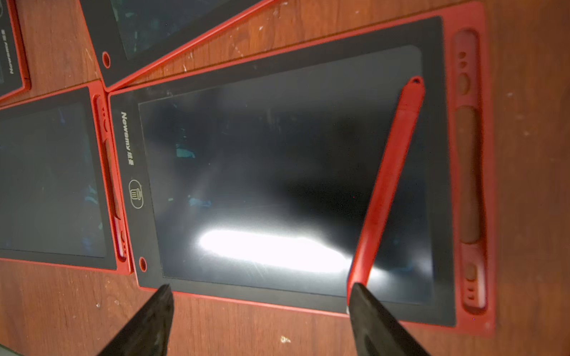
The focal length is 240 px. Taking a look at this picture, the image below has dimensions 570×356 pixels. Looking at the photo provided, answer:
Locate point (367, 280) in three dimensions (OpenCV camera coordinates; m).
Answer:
(0.043, 0.050, 0.136)

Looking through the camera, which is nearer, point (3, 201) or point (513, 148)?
point (513, 148)

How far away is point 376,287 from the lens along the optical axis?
0.138 meters

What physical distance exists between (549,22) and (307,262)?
0.486 ft

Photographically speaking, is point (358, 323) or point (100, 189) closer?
point (358, 323)

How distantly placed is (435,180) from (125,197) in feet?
0.648

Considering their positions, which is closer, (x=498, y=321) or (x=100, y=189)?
(x=498, y=321)

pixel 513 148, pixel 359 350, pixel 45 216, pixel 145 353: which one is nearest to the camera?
pixel 145 353

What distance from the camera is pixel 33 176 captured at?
0.643ft

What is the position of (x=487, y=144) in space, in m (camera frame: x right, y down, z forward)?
(0.090, -0.014, 0.115)

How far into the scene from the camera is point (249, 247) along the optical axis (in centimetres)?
15.3

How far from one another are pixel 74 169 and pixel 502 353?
0.293m

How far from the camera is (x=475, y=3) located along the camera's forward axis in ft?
0.352

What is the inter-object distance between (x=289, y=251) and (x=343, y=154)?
0.062 m

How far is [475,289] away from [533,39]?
0.352 ft

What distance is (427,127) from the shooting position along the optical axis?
120 millimetres

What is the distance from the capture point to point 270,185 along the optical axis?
0.471 feet

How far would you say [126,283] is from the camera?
0.618 feet

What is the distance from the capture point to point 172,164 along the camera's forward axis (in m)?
0.157

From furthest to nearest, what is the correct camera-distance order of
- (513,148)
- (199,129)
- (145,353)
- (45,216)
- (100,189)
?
(45,216) > (100,189) > (199,129) > (513,148) > (145,353)

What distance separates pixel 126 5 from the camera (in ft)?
0.481

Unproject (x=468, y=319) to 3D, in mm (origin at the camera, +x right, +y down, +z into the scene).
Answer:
(89, 64, 129)
